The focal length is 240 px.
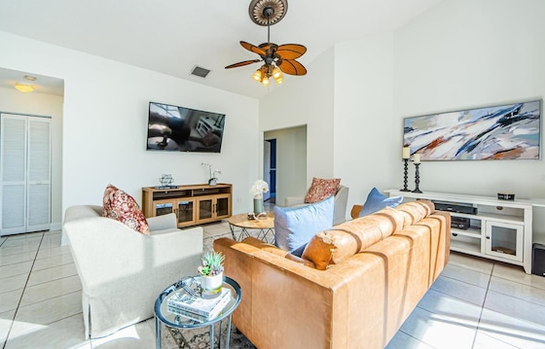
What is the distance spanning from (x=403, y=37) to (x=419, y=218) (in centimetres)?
340

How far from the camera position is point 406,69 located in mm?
3984

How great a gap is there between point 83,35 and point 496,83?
5425 millimetres

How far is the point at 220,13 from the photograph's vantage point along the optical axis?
10.3 ft

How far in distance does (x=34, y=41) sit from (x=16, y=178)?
6.90 feet

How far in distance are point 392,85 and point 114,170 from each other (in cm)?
482

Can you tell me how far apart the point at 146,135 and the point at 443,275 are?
15.0 feet

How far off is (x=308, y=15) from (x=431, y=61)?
199 cm

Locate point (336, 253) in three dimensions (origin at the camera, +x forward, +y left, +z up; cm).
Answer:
(115, -30, -38)

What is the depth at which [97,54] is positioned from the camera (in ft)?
11.4

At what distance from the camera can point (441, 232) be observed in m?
2.09

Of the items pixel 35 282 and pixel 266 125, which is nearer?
pixel 35 282

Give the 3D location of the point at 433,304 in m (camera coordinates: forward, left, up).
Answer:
(2.01, -1.33, -1.08)

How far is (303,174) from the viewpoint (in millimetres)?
6416

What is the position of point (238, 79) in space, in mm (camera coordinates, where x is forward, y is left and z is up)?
(4768, 687, 1908)

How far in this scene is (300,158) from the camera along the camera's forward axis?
255 inches

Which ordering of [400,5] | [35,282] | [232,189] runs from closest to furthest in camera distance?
[35,282] → [400,5] → [232,189]

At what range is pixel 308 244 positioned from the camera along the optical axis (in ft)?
4.10

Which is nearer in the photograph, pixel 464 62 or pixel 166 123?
pixel 464 62

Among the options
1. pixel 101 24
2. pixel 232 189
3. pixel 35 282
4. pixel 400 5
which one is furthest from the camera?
pixel 232 189

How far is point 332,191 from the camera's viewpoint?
385cm

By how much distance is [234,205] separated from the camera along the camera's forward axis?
5.33 m

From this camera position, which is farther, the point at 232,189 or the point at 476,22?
the point at 232,189
